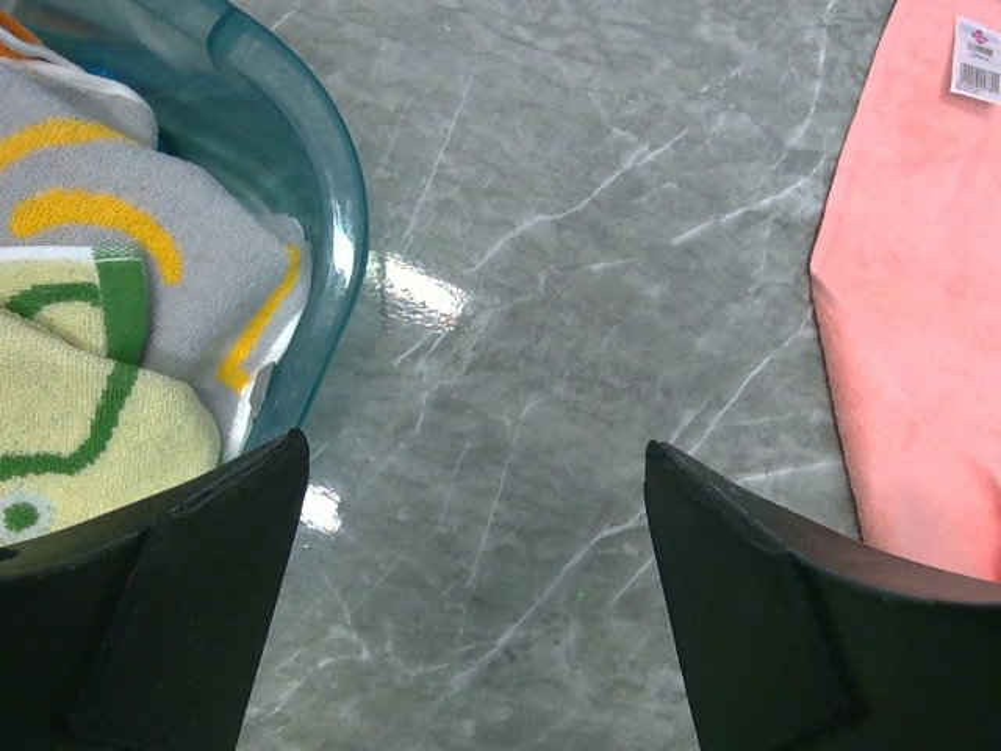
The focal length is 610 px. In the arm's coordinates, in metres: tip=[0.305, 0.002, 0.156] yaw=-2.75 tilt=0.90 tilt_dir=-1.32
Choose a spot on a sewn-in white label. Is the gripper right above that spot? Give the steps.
Sewn-in white label: pixel (978, 43)
Going straight down, the gripper lands at: (434, 419)
Offset right in the picture ≈ 0.287 m
Offset up in the picture ≈ 0.203 m
Picture right, in the arm's axes = (cos(yaw), sin(yaw)) = (cos(-2.75), sin(-2.75)) = (-0.924, -0.382)
Picture up, in the arm's axes = (-sin(yaw), cos(yaw)) = (0.382, -0.924)
Move = offset right × picture right + offset up × picture up = 0.287 × (-0.924, -0.382) + 0.203 × (0.382, -0.924) = (-0.188, -0.297) m
Goal = tip + move = (0.305, 0.002) + (-0.188, -0.297) = (0.117, -0.295) m
Length of the move = √((-0.188)² + (-0.297)²) = 0.352 m
Lined up (within 0.02 m)? 0.352 ≥ 0.02, so no
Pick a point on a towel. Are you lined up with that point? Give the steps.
Towel: pixel (904, 266)
Going straight down, the gripper lands at: (434, 419)
Offset right in the picture ≈ 0.249 m
Offset up in the picture ≈ 0.082 m
Picture right, in the arm's axes = (cos(yaw), sin(yaw)) = (cos(-2.75), sin(-2.75)) = (-0.924, -0.382)
Picture up, in the arm's axes = (-sin(yaw), cos(yaw)) = (0.382, -0.924)
Move = offset right × picture right + offset up × picture up = 0.249 × (-0.924, -0.382) + 0.082 × (0.382, -0.924) = (-0.199, -0.171) m
Goal = tip + move = (0.305, 0.002) + (-0.199, -0.171) = (0.106, -0.169) m
Length of the move = √((-0.199)² + (-0.171)²) = 0.262 m
Lined up (within 0.02 m)? 0.262 ≥ 0.02, so no
